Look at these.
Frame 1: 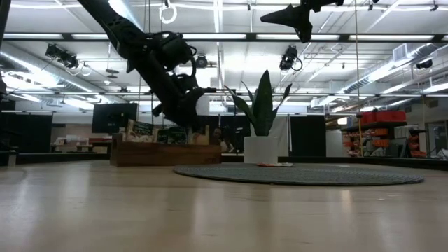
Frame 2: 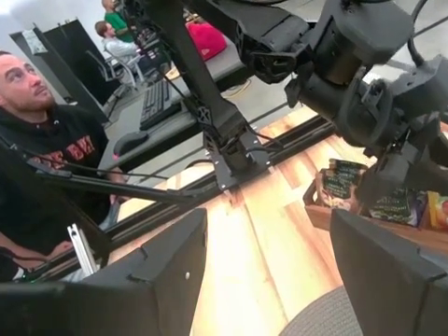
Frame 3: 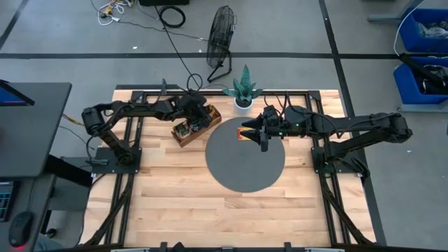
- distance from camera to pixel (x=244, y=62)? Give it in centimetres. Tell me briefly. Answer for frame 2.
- The z-distance from the camera to pixel (x=244, y=62) is 35.9cm.
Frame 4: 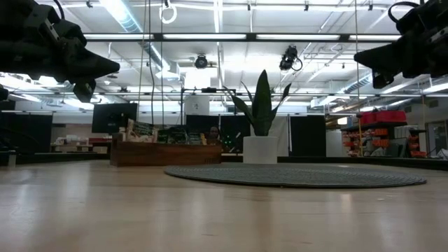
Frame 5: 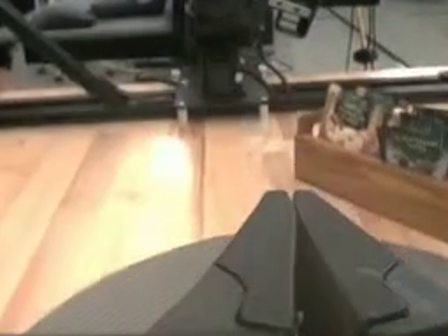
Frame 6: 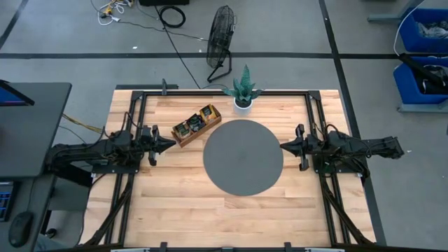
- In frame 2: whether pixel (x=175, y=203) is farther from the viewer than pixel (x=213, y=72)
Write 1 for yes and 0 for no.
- 0
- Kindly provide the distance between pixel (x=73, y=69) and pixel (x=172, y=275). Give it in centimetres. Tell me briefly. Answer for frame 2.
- As the crow flies, pixel (x=73, y=69) to pixel (x=172, y=275) is 538.0cm.
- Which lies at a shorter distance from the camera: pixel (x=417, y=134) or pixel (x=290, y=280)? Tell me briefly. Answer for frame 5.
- From the camera's viewpoint, the closer of pixel (x=417, y=134) and pixel (x=290, y=280) is pixel (x=290, y=280).
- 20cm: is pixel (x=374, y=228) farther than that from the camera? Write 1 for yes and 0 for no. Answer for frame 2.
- 0
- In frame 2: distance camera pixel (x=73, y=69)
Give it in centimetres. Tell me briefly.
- The z-distance from the camera to pixel (x=73, y=69) is 471.1cm.
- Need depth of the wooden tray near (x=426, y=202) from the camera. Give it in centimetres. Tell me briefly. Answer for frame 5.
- Seen from the camera, the wooden tray near (x=426, y=202) lies at a depth of 45.6cm.
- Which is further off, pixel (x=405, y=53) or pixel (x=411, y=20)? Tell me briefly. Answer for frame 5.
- Out of pixel (x=405, y=53) and pixel (x=411, y=20), the one further from the camera is pixel (x=411, y=20).
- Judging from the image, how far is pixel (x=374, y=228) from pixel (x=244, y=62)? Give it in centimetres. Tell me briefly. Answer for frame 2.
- A string stretched from pixel (x=374, y=228) to pixel (x=244, y=62) would measure 31.1cm.
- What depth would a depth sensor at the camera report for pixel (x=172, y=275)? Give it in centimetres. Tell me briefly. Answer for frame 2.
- Pixel (x=172, y=275) lies at roughly 6.7cm from the camera.
